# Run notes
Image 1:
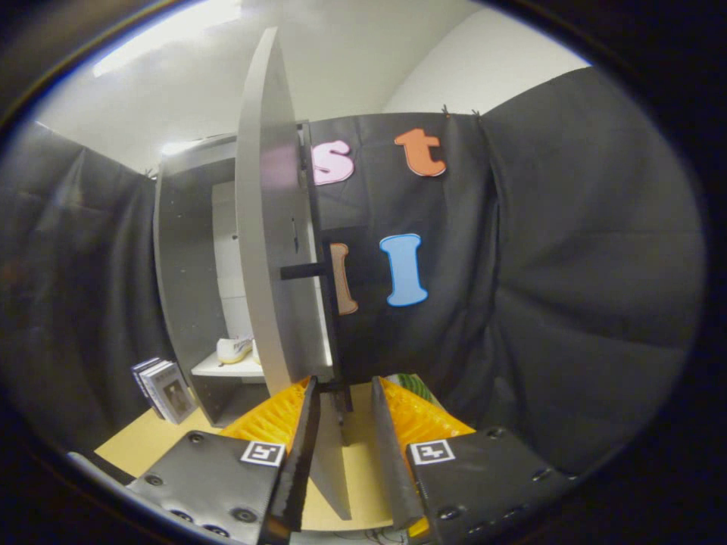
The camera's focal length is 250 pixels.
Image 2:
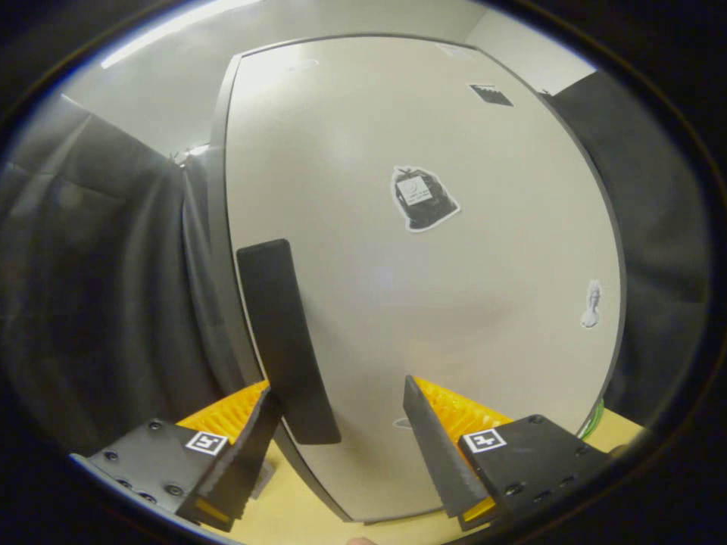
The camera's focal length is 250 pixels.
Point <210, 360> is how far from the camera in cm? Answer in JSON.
{"result_cm": 64.5}
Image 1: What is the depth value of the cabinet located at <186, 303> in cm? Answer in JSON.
{"result_cm": 49.7}
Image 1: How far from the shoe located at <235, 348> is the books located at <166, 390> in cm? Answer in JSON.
{"result_cm": 42.5}
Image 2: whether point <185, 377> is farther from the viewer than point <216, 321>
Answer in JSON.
{"result": false}
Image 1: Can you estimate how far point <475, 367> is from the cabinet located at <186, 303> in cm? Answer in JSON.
{"result_cm": 119.0}
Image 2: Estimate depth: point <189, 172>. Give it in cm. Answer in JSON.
{"result_cm": 77.1}
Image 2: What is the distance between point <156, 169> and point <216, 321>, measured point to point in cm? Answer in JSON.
{"result_cm": 68.8}
